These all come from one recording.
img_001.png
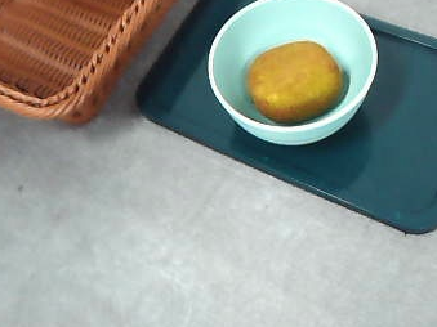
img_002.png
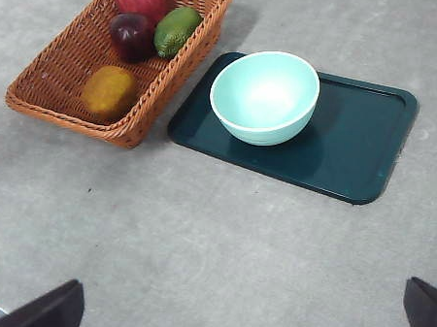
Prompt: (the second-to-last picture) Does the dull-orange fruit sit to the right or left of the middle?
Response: right

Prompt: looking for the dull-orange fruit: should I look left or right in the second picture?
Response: left

